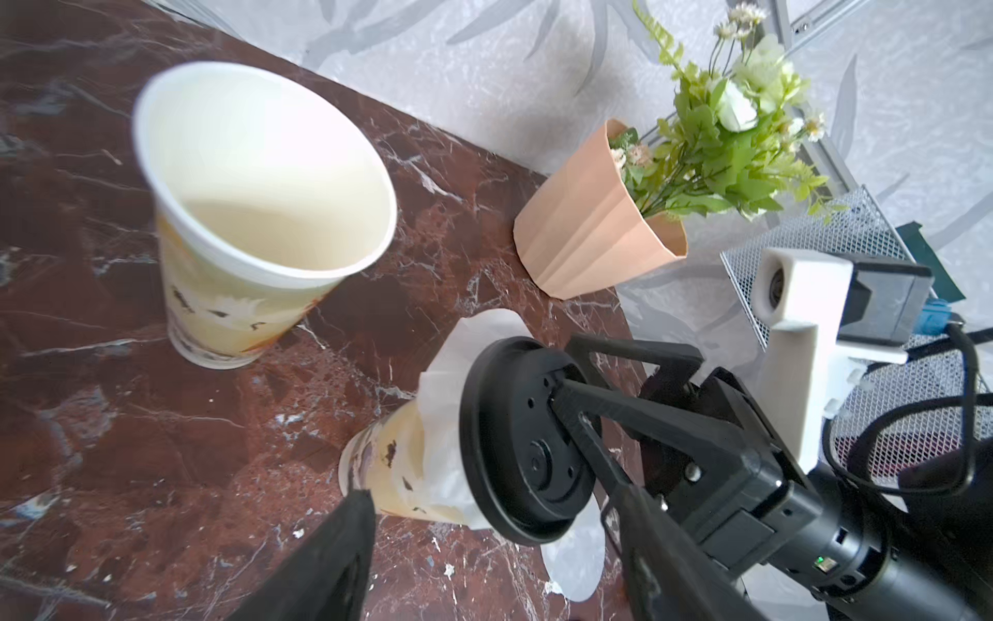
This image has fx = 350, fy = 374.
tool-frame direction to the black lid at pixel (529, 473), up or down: down
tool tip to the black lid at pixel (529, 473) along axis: 4 cm
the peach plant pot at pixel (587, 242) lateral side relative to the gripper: right
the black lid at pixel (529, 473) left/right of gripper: right
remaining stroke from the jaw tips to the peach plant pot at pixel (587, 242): 36 cm
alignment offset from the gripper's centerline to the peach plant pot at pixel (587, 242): 12 cm to the right, then 4 cm down
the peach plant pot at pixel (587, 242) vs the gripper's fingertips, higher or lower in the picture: higher
